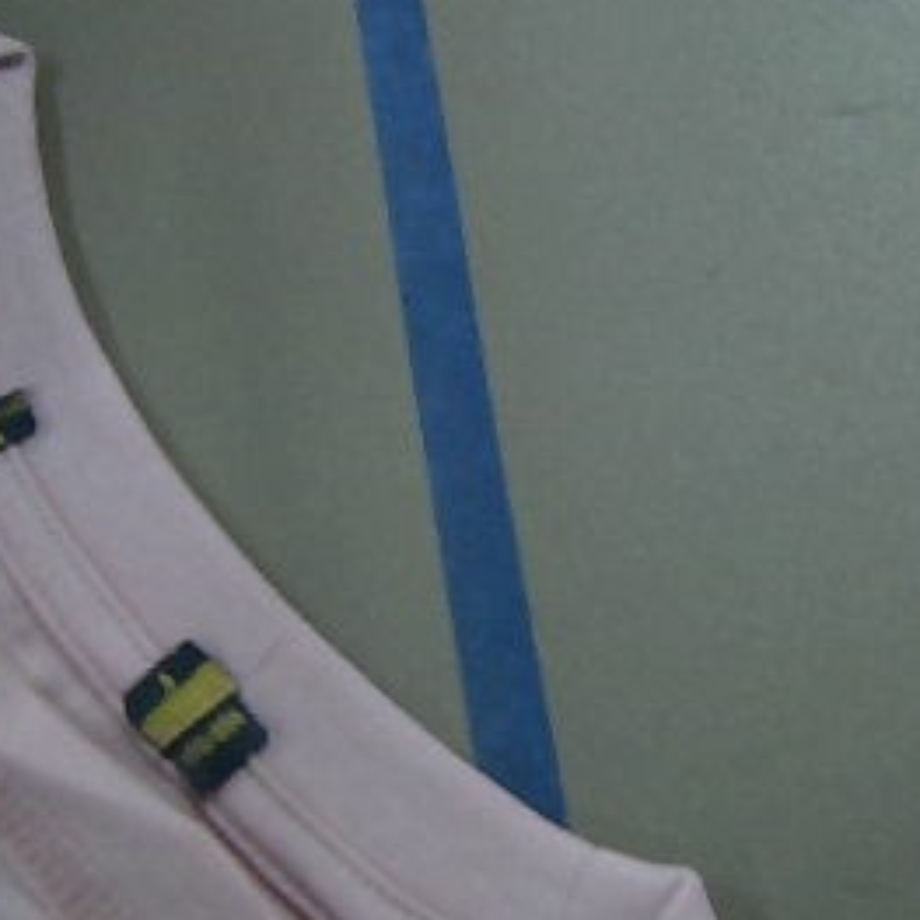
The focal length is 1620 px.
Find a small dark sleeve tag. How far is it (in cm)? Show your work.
Position in the image: (183, 708)
Edge pixels: (155, 670), (239, 764)
Span in pixels = √((239 - 155)² + (764 - 670)²) = 126 px
Physical span ≈ 1.6 cm
Depth = focal length × physical span / span in pixels = 1620 × 1.6 / 126 = 20.6 cm
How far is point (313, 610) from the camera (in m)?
0.207
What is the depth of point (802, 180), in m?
0.222
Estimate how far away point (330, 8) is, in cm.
23.9
